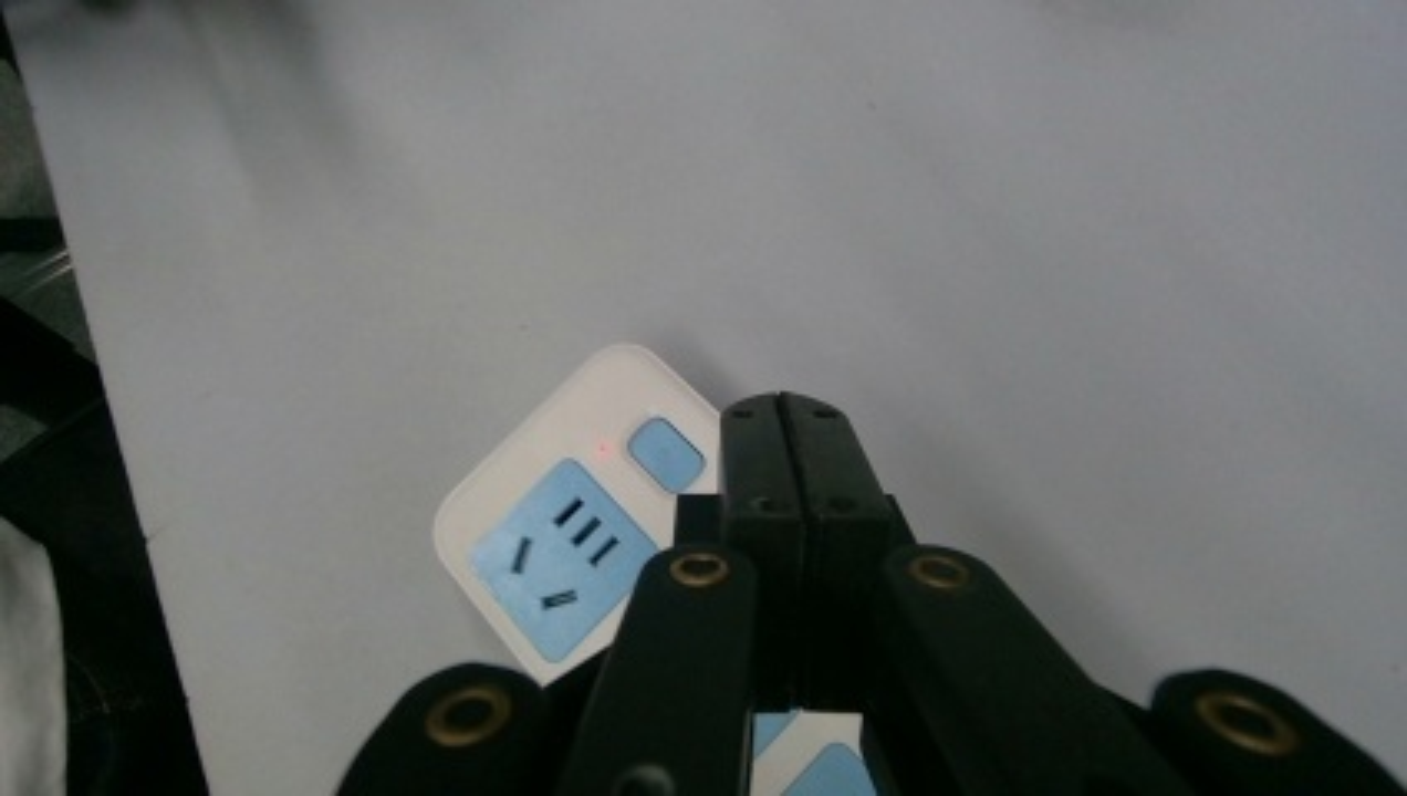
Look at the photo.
how long the blue button at 665,452 is?
~1.8 cm

Set the gripper width for the blue button at 665,452: how wide is it?
~1.2 cm

